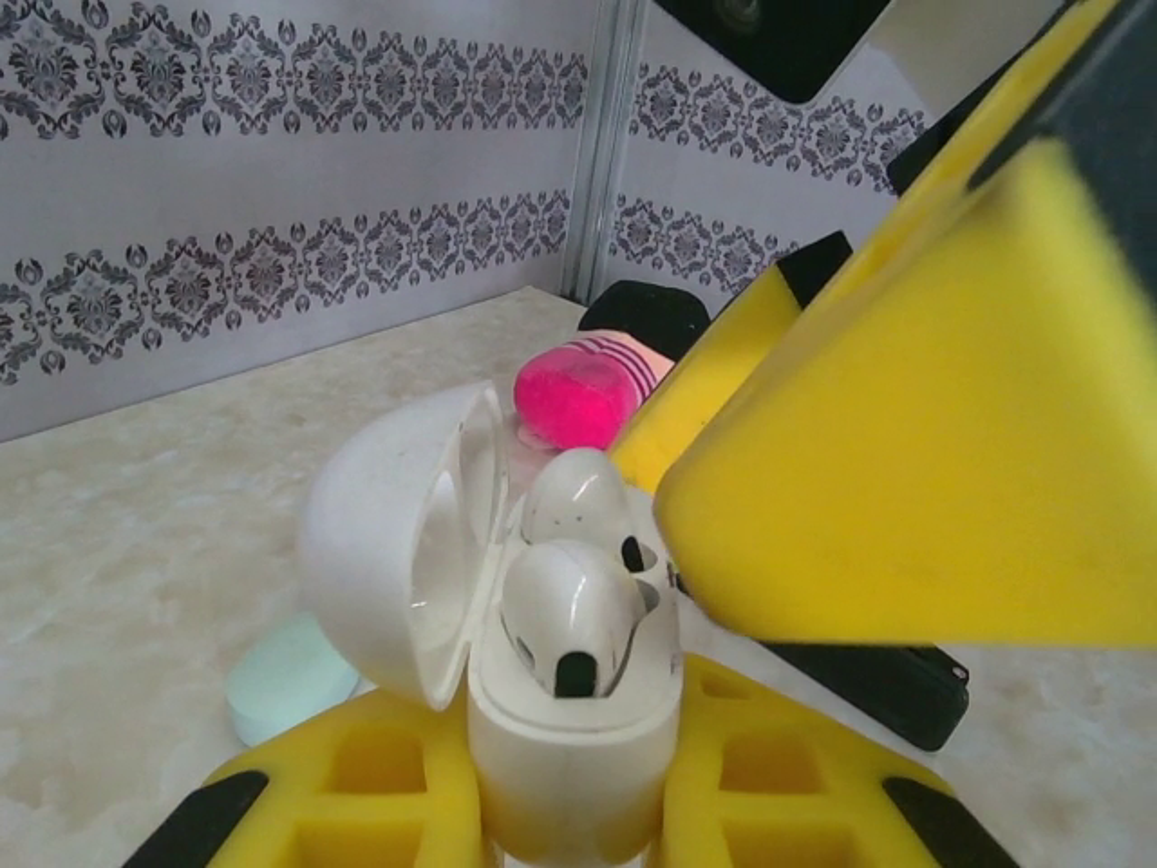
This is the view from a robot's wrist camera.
How far is it from the white charging case at (407, 541) over to the whitish earbud at (572, 601)?
Answer: 16 millimeters
Give me the width of the whitish earbud at (572, 601), please.
Answer: 13 millimeters
Work out how far the whitish earbud at (572, 601) is from the camera's viewpoint.
Answer: 65 millimeters
How far away does the white charging case at (407, 541) sit from the point where this was shot?
Answer: 59 millimeters
